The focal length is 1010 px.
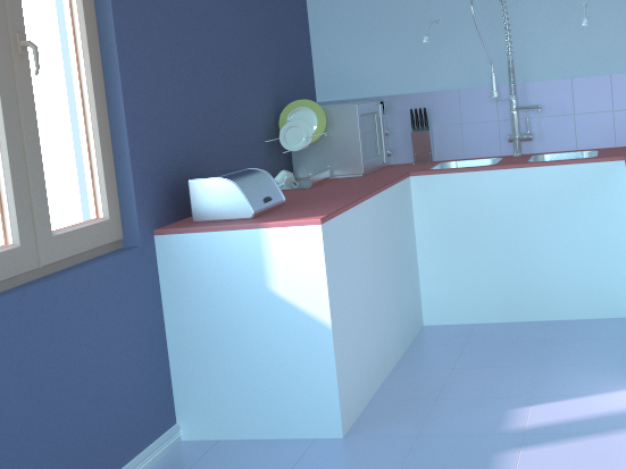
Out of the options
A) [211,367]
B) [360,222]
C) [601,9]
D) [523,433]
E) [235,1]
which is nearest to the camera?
[523,433]

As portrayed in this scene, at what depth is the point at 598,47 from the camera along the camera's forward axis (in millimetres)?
5017

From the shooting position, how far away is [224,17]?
13.9 feet

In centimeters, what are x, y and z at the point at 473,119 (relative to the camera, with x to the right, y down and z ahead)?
(84, -60, 524)

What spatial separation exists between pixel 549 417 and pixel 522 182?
1528 mm

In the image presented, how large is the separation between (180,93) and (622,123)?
2414 millimetres

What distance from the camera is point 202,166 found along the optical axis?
3.95 meters

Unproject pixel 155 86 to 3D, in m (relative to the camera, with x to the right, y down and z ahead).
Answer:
(-0.55, -0.52, 3.58)

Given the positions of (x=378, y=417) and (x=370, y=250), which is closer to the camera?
(x=378, y=417)

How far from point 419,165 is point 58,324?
2.66 meters

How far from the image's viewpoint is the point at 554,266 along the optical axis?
466 centimetres

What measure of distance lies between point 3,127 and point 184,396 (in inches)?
48.4

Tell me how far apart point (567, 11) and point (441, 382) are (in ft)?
7.16

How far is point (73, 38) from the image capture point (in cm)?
324

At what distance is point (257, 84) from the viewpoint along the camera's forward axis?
4.59 meters

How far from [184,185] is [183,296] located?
1.55 feet

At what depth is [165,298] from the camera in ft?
11.6

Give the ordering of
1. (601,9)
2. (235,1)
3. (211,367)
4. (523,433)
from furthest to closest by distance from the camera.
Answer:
(601,9), (235,1), (211,367), (523,433)

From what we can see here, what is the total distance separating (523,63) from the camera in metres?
5.14

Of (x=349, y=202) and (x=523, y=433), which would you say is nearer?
(x=523, y=433)

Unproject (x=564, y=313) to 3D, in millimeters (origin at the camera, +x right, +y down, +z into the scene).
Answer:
(1181, 375, 4687)

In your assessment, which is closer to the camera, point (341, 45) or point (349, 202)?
point (349, 202)

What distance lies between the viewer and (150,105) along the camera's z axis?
3540 mm
